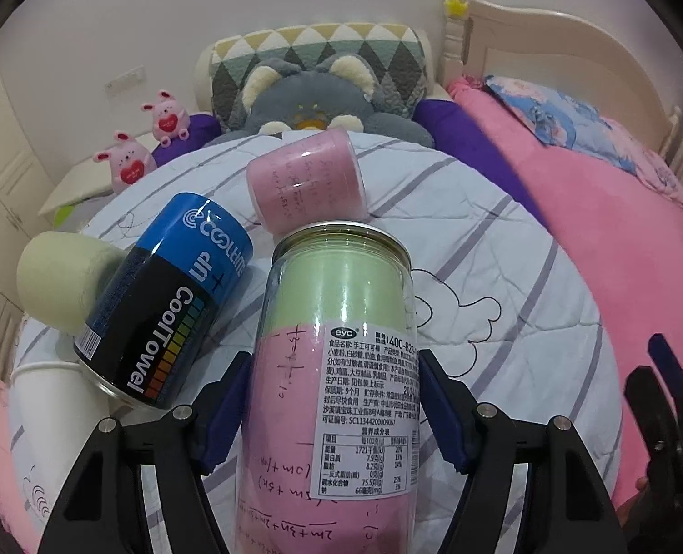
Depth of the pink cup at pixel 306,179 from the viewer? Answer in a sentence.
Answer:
The depth is 6.2in.
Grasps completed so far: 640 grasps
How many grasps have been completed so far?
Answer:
640 grasps
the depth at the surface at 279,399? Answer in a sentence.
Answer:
It's 3.1in away.
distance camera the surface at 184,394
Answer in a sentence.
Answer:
I'd estimate 5.2in.
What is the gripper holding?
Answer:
A clear can-shaped container with a printed label
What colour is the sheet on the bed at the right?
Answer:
The sheet on the bed is pink.
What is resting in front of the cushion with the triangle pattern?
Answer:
A large grey stuffed animal
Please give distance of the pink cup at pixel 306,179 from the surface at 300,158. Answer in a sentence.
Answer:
My estimate is 0.6in.
